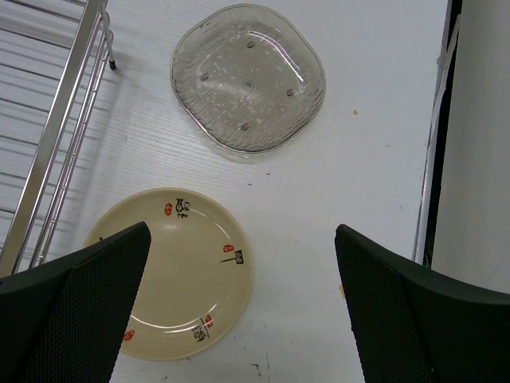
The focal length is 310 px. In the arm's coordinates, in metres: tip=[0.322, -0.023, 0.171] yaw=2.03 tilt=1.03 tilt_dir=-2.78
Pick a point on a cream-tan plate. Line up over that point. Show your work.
Cream-tan plate: at (195, 286)
Where the gripper would land: (222, 235)
Offset right in the image ≈ -0.024 m
Offset up in the image ≈ -0.048 m
Image right, in the arm's axes = (cos(yaw), sin(yaw)) = (cos(2.03), sin(2.03)) = (-0.443, 0.896)
Image up, in the arm's axes = (-sin(yaw), cos(yaw)) = (-0.896, -0.443)
Move = offset right · image right + offset up · image up = -0.024 · (-0.443, 0.896) + (-0.048) · (-0.896, -0.443) = (0.054, 0.000) m
Target = tip + move = (0.322, -0.023) + (0.054, 0.000) = (0.376, -0.023) m
Distance to move = √(0.054² + 0.000²) = 0.054 m
Lined up before moving (within 0.02 m)? 0.054 ≥ 0.02, so no
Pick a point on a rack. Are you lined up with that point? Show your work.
Rack: at (53, 49)
Where the gripper would land: (222, 235)
Offset right in the image ≈ -0.168 m
Offset up in the image ≈ 0.176 m
Image right, in the arm's axes = (cos(yaw), sin(yaw)) = (cos(2.03), sin(2.03)) = (-0.443, 0.896)
Image up, in the arm's axes = (-sin(yaw), cos(yaw)) = (-0.896, -0.443)
Move = offset right · image right + offset up · image up = -0.168 · (-0.443, 0.896) + 0.176 · (-0.896, -0.443) = (-0.083, -0.228) m
Target = tip + move = (0.322, -0.023) + (-0.083, -0.228) = (0.239, -0.251) m
Distance to move = √((-0.083)² + (-0.228)²) = 0.243 m
Lined up (within 0.02 m)? 0.243 ≥ 0.02, so no
